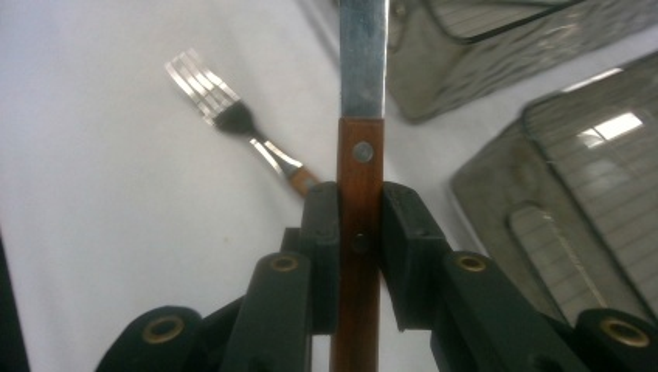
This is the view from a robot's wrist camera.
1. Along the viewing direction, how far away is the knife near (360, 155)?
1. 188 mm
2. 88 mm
2
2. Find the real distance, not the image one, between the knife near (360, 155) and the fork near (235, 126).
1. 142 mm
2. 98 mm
1
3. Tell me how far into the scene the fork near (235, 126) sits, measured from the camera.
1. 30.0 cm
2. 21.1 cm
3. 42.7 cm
2
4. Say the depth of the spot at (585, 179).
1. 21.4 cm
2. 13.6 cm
1
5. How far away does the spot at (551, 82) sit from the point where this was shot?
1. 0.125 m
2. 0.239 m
2
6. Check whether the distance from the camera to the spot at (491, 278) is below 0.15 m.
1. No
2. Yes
2
